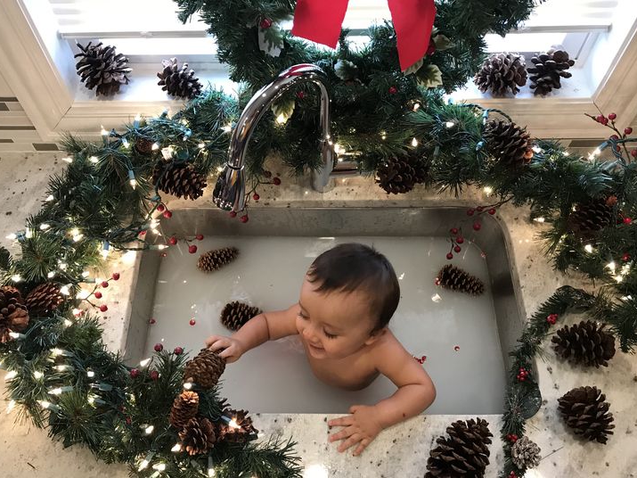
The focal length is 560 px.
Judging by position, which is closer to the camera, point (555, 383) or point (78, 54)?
point (555, 383)

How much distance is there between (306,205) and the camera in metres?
1.21

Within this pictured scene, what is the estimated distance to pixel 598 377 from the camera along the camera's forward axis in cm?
96

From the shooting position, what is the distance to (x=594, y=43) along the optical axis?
3.95 feet

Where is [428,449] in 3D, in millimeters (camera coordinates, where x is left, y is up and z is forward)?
(-174, -333, 895)

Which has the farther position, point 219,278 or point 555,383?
point 219,278

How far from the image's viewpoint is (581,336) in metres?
0.95

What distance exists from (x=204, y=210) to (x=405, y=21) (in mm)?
582

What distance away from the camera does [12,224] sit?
1166 mm

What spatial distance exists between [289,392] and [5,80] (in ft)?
2.81

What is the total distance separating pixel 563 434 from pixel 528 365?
0.12m

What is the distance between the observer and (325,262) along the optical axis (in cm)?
93

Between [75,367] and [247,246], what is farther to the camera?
[247,246]

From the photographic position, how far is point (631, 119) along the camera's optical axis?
3.96 ft

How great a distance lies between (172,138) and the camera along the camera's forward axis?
108cm

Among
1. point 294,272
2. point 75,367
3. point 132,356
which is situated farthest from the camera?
point 294,272

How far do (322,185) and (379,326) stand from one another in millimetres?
342

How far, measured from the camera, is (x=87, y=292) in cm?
105

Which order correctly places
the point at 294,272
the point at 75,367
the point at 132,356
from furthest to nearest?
the point at 294,272 > the point at 132,356 > the point at 75,367

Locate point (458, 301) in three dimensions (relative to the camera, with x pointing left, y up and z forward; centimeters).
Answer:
(-31, -14, 124)

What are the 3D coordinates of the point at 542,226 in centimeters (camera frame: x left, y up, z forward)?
(-45, 3, 113)

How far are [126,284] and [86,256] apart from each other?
0.30 ft

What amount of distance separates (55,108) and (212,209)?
0.40 m
